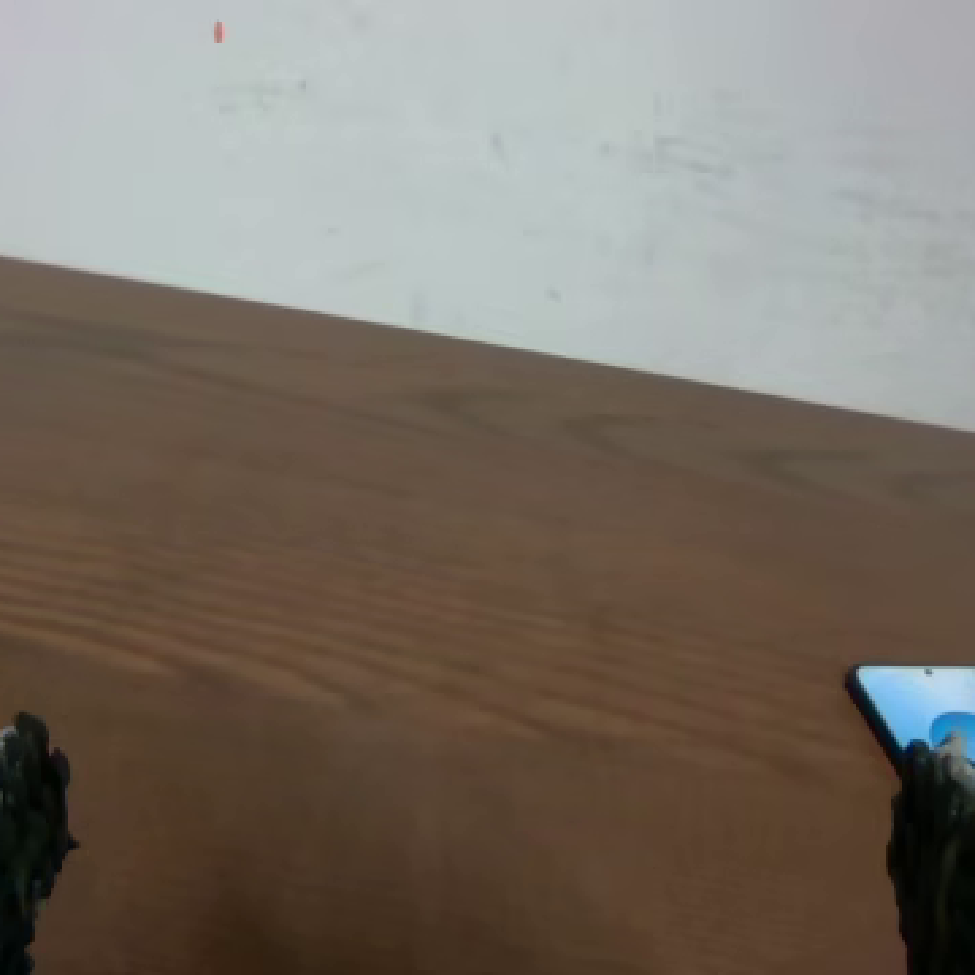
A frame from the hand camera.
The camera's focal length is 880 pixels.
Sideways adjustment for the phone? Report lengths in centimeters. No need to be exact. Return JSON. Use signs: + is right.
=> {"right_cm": 18}
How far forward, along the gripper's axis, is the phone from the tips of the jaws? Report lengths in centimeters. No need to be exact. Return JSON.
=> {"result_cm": 21}
